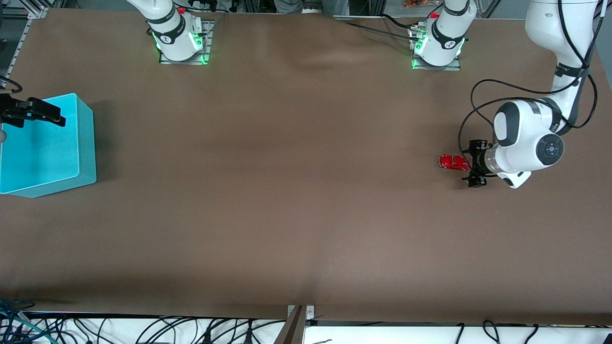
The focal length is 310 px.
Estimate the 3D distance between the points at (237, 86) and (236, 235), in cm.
57.6
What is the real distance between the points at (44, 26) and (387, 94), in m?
1.448
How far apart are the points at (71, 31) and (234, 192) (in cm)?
101.7
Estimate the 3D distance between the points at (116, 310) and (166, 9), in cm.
98.9
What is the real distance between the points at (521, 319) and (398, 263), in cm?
39.7
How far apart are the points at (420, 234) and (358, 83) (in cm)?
61.0
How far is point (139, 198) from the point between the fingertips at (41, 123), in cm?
42.5
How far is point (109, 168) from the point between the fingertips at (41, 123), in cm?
43.4
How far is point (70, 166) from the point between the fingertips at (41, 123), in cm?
48.2
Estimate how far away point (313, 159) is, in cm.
112.0
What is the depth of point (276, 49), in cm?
125.5
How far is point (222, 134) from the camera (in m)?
1.156
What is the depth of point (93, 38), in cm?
129.3
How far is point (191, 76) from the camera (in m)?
1.233
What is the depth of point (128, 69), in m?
1.245
